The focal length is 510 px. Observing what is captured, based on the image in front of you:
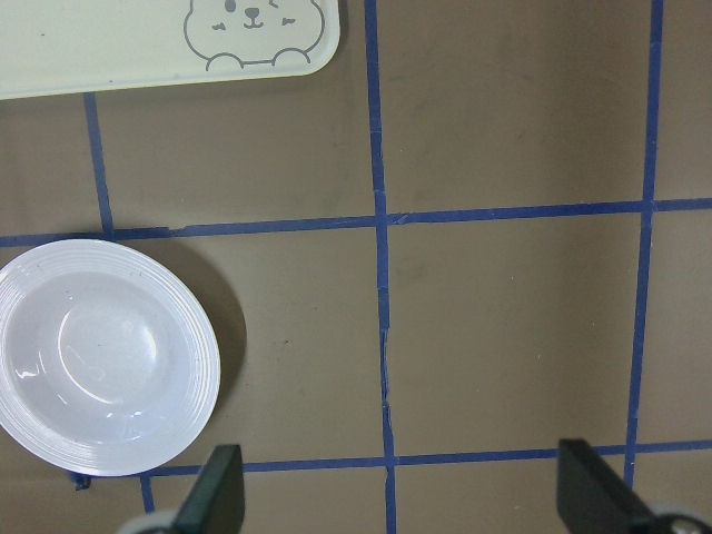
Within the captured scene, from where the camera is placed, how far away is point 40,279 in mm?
442

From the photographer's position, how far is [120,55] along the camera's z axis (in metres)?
0.428

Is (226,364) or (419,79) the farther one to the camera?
(226,364)

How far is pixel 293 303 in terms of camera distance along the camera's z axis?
475mm

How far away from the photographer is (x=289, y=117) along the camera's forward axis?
1.448 ft

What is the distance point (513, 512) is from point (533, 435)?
0.087m

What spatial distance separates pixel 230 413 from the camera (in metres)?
0.498

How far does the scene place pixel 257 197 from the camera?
45.6 centimetres

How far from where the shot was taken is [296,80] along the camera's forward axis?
1.427 feet

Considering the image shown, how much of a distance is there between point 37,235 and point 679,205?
1.891ft

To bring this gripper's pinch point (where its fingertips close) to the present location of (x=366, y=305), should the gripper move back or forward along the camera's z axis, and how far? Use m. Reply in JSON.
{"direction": "forward", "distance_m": 0.316}

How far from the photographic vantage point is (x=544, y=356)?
486mm

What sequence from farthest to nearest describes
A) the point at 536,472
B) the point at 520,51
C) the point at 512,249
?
the point at 536,472 > the point at 512,249 > the point at 520,51

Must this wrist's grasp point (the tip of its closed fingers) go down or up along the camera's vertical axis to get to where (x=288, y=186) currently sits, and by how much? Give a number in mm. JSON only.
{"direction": "up", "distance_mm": 128}

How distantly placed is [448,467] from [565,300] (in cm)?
20.0

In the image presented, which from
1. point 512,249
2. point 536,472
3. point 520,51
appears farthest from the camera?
point 536,472

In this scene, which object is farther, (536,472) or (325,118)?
(536,472)

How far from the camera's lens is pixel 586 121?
17.38 inches

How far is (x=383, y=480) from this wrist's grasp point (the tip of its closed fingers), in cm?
38.6

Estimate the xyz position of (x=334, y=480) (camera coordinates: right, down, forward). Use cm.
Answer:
(-2.8, 21.6, 51.2)

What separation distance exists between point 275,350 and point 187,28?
0.952 ft

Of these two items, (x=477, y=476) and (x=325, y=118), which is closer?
(x=325, y=118)

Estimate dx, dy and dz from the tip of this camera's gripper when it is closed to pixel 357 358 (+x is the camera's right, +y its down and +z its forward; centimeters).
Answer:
(-1.6, 3.0, 32.7)

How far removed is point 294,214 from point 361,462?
0.253 meters

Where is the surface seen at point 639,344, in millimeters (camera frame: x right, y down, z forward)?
(260, 76, 483)

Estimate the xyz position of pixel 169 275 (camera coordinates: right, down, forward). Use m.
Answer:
(-0.164, 0.010, 0.437)

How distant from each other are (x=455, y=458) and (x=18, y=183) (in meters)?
0.480
